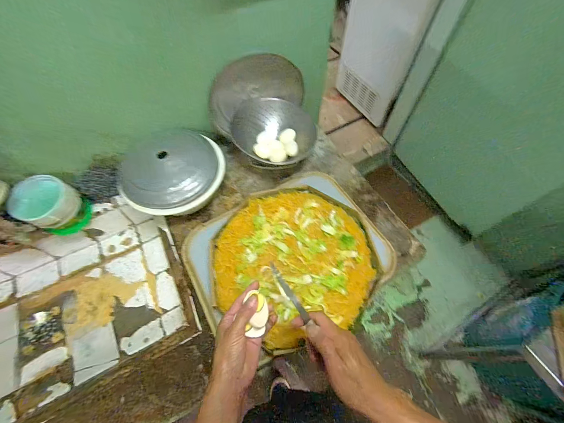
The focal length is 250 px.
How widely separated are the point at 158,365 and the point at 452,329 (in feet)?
4.171

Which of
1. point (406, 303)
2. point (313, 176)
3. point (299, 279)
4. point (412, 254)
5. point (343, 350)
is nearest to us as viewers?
point (343, 350)

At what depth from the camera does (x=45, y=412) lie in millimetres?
467

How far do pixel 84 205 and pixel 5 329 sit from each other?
14.22 inches

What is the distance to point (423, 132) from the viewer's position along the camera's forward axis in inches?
53.42

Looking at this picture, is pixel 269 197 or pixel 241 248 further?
pixel 269 197

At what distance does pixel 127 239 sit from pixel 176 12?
59.5 cm

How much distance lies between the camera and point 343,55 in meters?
1.618

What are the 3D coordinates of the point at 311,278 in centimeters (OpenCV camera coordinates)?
(6.2, 13.9, 51.5)

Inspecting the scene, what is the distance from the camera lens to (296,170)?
0.726 meters

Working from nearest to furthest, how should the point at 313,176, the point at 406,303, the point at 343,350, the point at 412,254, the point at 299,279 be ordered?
the point at 343,350 < the point at 299,279 < the point at 412,254 < the point at 313,176 < the point at 406,303

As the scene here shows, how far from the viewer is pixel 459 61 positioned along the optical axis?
107.7 cm

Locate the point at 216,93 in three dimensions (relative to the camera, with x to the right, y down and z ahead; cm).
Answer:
(-17.1, -31.1, 65.1)

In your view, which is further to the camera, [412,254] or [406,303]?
[406,303]

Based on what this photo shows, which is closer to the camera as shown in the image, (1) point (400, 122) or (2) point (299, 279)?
(2) point (299, 279)

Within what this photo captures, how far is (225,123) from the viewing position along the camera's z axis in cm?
68.2

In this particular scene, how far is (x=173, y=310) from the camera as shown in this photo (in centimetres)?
64.1

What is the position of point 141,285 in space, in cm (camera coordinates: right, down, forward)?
(-38.4, 20.3, 67.7)

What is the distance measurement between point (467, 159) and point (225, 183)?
1.149 meters

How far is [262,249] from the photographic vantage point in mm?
550

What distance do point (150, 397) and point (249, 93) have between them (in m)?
0.737

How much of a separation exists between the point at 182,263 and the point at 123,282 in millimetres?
227

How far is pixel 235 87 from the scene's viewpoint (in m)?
0.667
